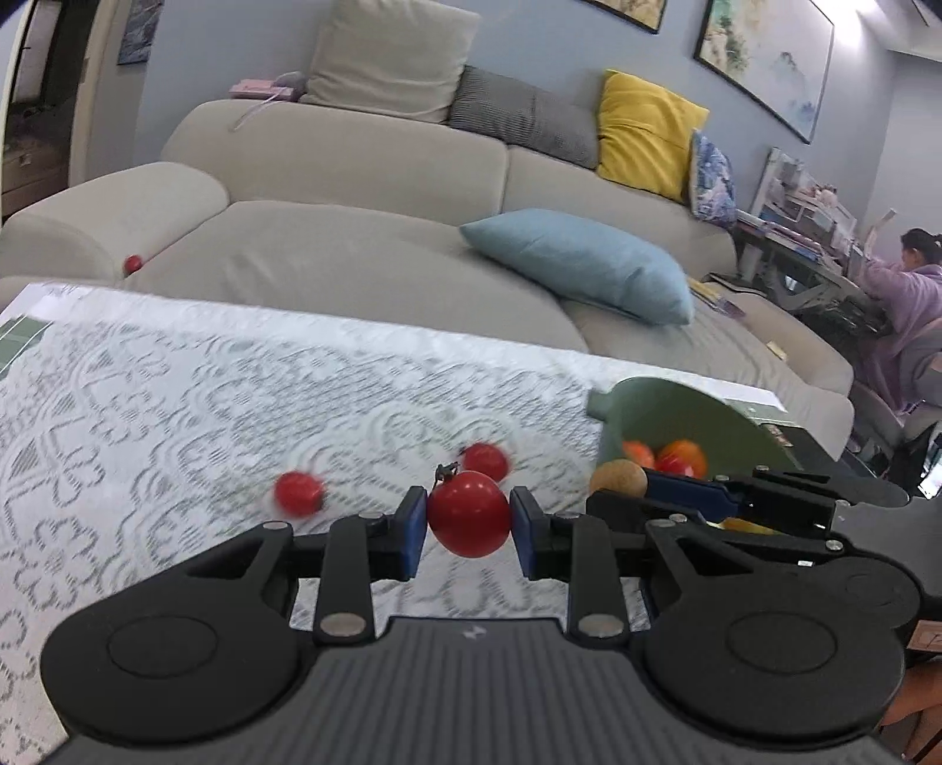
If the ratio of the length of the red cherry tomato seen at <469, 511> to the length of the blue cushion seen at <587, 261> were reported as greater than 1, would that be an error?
Yes.

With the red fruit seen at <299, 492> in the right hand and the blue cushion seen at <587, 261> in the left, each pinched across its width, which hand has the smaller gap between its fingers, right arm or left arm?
Right arm.

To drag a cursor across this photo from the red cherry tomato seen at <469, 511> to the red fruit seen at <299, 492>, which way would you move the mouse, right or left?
Left.

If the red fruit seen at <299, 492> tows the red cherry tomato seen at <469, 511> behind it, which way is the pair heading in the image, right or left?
Left.

